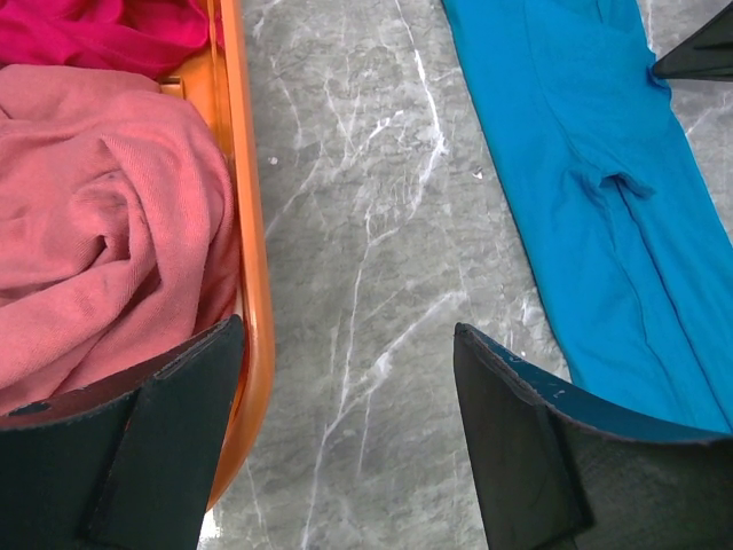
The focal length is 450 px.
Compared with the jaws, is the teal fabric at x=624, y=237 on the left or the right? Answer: right
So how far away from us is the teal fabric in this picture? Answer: 41.7 cm
